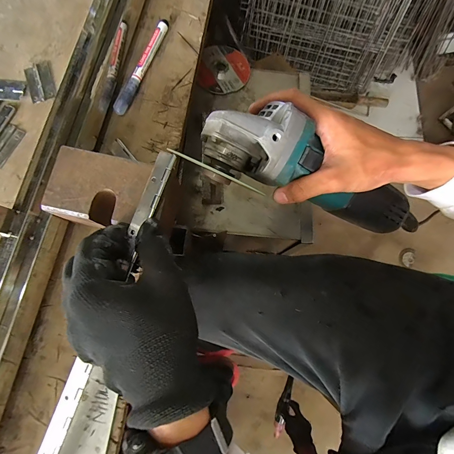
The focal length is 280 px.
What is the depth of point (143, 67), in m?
0.34
